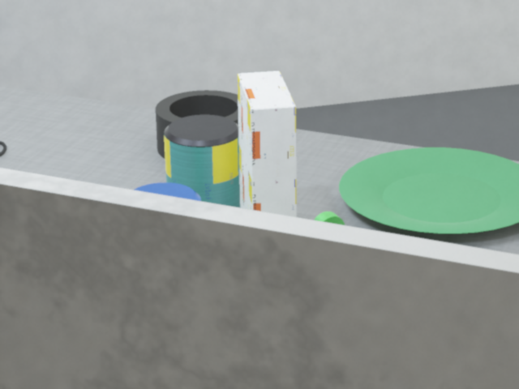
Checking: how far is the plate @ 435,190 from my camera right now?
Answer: ~156 centimeters
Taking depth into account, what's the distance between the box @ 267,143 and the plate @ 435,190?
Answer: ~31 centimeters
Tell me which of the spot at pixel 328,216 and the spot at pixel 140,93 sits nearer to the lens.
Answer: The spot at pixel 328,216
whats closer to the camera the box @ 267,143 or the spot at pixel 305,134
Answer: The box @ 267,143
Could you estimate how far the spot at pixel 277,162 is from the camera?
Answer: ~132 centimeters
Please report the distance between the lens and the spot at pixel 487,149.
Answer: ~376 centimeters
